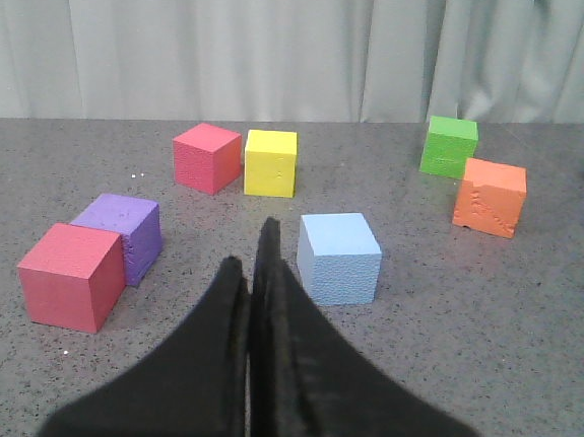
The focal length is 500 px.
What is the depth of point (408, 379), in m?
0.385
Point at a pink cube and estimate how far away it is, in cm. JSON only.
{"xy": [208, 150], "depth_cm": 57.8}
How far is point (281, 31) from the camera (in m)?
0.744
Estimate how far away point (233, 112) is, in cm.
80.5
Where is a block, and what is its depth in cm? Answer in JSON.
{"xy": [70, 274], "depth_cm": 38.6}
